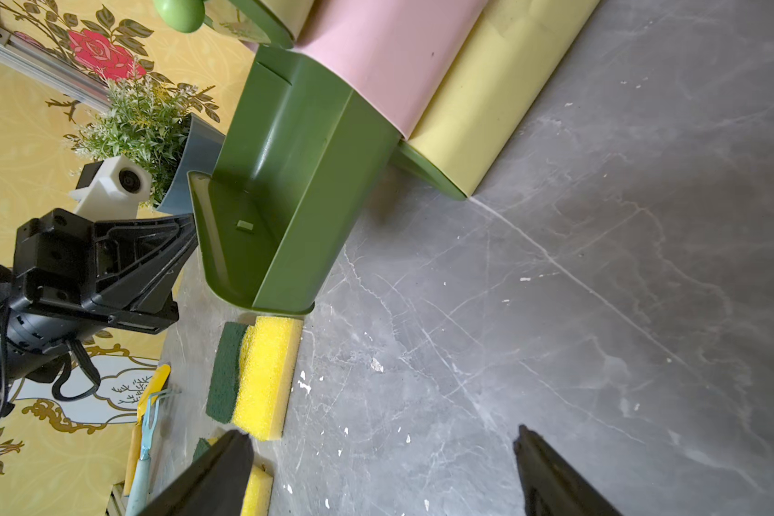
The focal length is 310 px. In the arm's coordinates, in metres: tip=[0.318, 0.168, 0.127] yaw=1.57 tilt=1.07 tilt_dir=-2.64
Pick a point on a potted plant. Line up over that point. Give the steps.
Potted plant: at (147, 128)
Going straight down, the gripper lands at: (517, 433)
Offset right in the image: about -0.321 m
Offset up in the image: about 0.302 m
Image right, in the arm's axes = (cos(yaw), sin(yaw)) = (cos(1.57), sin(1.57)) = (0.001, 1.000)
Image up, in the arm's axes = (-sin(yaw), cos(yaw)) = (-1.000, 0.001)
Move = offset right * image right + offset up * image up = -0.321 * (0.001, 1.000) + 0.302 * (-1.000, 0.001) = (-0.302, -0.321) m
Goal = tip + move = (0.318, 0.168) + (-0.302, -0.321) = (0.016, -0.153) m
Distance to move = sqrt((-0.302)^2 + (-0.321)^2) = 0.441 m
Lined up already (within 0.02 m)? 0.441 >= 0.02, so no
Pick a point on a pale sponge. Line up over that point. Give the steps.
Pale sponge: at (267, 364)
Going straight down, the gripper lands at: (517, 433)
Offset right in the image: about -0.248 m
Offset up in the image: about 0.054 m
Image right, in the arm's axes = (cos(yaw), sin(yaw)) = (cos(1.57), sin(1.57)) = (0.001, 1.000)
Image up, in the arm's axes = (-sin(yaw), cos(yaw)) = (-1.000, 0.001)
Move = offset right * image right + offset up * image up = -0.248 * (0.001, 1.000) + 0.054 * (-1.000, 0.001) = (-0.054, -0.248) m
Goal = tip + move = (0.318, 0.168) + (-0.054, -0.248) = (0.264, -0.080) m
Distance to move = sqrt((-0.054)^2 + (-0.248)^2) = 0.254 m
Lined up already (within 0.02 m)? 0.254 >= 0.02, so no
